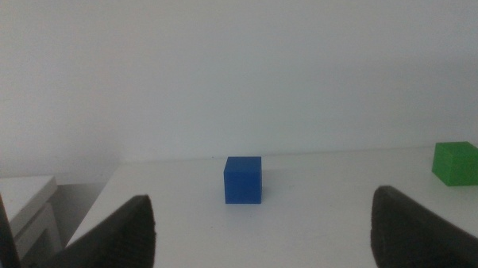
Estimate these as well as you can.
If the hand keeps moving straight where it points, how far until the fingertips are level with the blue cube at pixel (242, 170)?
0.347 m
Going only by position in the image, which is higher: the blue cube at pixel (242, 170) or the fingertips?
the blue cube at pixel (242, 170)
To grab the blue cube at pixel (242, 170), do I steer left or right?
left
